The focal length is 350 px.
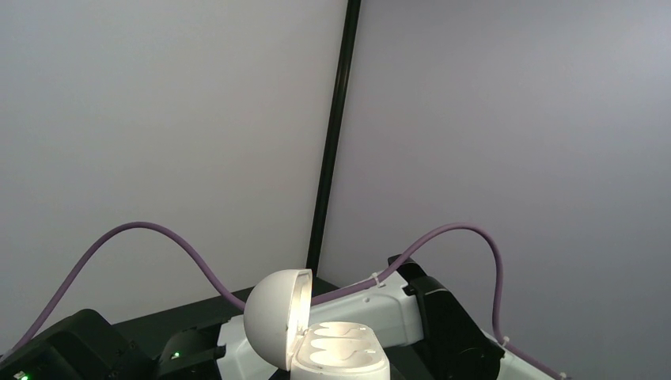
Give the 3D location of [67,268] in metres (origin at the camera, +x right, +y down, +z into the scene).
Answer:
(-0.478, 0.134, 0.602)

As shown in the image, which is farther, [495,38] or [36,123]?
[495,38]

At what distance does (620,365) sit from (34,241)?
1074 mm

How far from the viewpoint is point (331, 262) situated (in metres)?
1.08

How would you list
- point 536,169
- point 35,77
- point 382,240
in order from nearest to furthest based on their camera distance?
point 35,77 → point 536,169 → point 382,240

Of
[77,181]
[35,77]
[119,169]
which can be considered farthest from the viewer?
[119,169]

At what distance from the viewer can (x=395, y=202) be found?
93.9 centimetres

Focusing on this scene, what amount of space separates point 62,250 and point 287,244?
0.55 m

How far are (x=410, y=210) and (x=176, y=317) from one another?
606 mm

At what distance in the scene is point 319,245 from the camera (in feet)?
3.62

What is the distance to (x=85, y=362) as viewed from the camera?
26.5 centimetres

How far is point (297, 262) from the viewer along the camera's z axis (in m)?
1.08

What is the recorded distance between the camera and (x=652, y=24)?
618mm

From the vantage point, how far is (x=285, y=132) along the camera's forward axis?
36.27 inches

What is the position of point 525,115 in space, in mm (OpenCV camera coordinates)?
(408, -169, 744)

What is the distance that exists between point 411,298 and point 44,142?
60.5cm

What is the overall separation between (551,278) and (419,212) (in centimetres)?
32.2

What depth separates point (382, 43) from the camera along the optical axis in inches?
37.48

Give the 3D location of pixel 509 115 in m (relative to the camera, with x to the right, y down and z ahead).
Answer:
(0.382, -0.173, 0.763)

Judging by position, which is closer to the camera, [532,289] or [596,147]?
[596,147]

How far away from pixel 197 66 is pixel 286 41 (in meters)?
0.25

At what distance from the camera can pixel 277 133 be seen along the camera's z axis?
90.3 centimetres

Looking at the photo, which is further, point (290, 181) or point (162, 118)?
point (290, 181)
